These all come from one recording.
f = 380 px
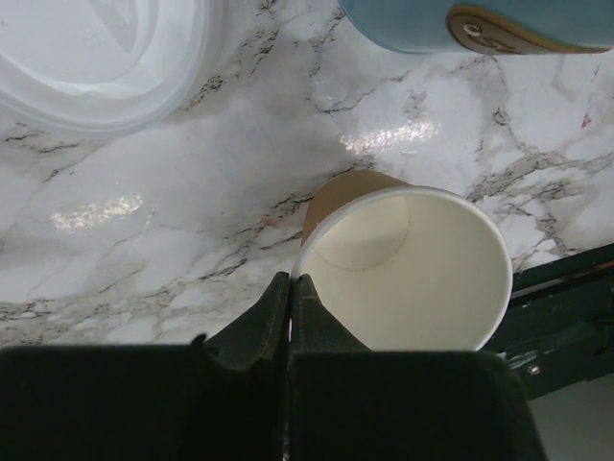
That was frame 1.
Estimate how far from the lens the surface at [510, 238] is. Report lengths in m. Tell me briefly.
Its depth is about 0.28 metres.
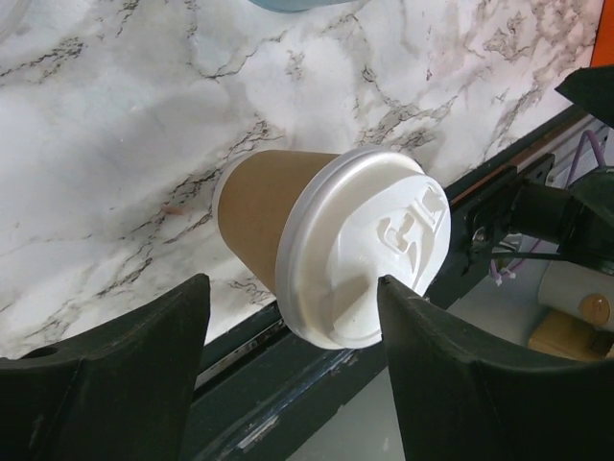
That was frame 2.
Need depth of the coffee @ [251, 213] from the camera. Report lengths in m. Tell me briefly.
It's roughly 0.17 metres from the lens.
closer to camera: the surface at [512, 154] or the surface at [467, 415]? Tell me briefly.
It's the surface at [467, 415].
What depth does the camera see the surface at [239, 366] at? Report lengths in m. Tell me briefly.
Somewhere near 0.26 metres.
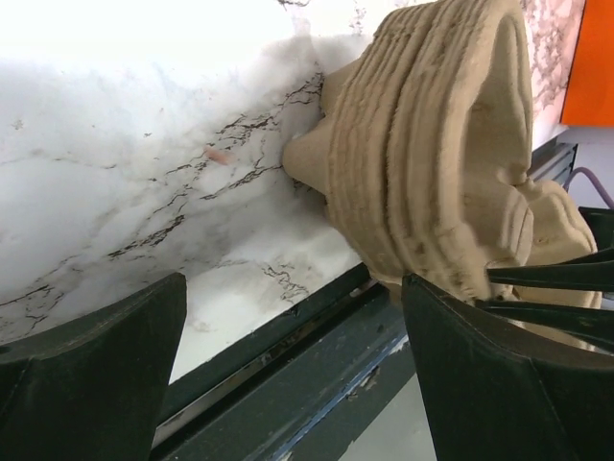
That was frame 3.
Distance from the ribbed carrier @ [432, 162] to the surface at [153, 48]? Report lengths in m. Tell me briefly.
Straight line: 0.10 metres.
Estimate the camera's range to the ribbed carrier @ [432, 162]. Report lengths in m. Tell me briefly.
0.11 metres or so.
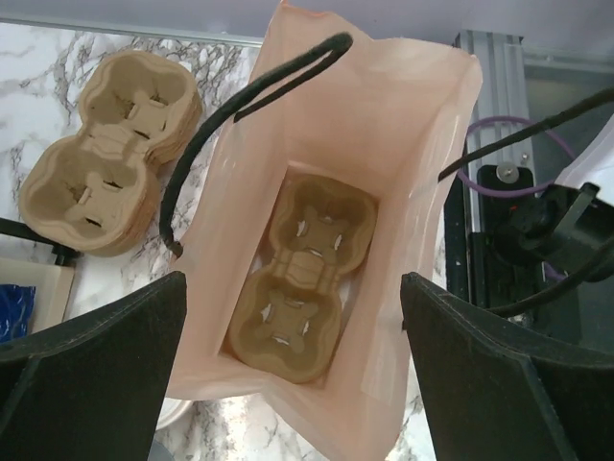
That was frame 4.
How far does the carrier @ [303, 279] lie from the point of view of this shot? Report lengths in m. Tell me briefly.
Its depth is about 0.38 metres.
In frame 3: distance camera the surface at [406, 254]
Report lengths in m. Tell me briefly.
Somewhere near 0.14 metres.
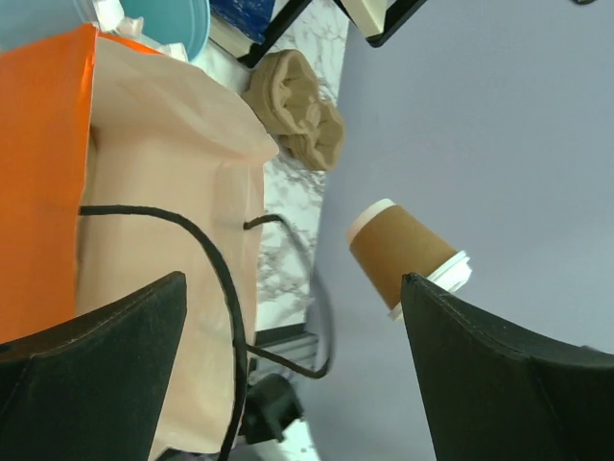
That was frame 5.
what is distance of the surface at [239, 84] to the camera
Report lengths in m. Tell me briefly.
Depth: 0.56 metres.
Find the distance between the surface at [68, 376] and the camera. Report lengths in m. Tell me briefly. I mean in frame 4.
It's about 0.08 metres away.
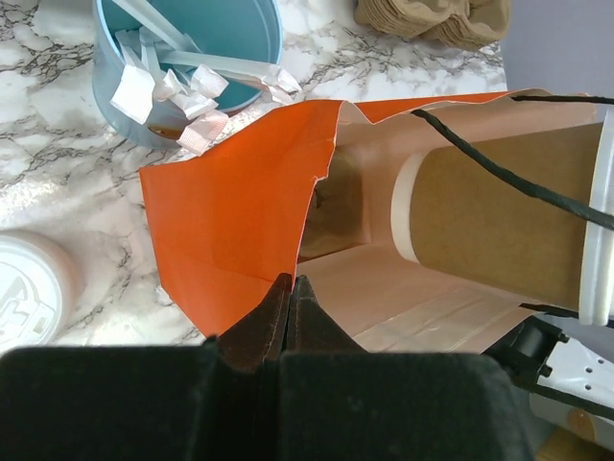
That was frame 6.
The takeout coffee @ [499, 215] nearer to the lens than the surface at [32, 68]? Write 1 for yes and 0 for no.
1
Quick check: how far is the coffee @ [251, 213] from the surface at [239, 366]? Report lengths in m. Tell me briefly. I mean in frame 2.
Somewhere around 0.14 metres.
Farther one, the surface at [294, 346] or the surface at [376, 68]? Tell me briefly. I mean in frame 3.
It would be the surface at [294, 346].
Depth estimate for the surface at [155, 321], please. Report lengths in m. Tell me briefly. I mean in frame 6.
Estimated at 0.36 metres.
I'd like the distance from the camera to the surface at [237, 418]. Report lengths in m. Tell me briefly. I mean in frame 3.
It's 0.20 metres away.
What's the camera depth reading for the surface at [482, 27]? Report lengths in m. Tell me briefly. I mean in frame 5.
Approximately 0.70 metres.
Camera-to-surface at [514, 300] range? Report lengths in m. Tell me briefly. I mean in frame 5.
The surface at [514, 300] sits about 0.64 metres away.
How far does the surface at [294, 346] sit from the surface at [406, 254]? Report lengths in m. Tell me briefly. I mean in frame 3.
My estimate is 0.13 metres.
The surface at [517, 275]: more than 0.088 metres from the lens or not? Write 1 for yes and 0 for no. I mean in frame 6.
1
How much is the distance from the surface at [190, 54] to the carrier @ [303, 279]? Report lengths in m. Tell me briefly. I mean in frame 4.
Roughly 0.34 metres.
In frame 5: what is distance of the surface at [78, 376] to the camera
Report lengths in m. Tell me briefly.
Roughly 0.08 metres from the viewpoint.
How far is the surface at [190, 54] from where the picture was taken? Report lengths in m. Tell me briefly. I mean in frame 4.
0.49 metres or so.
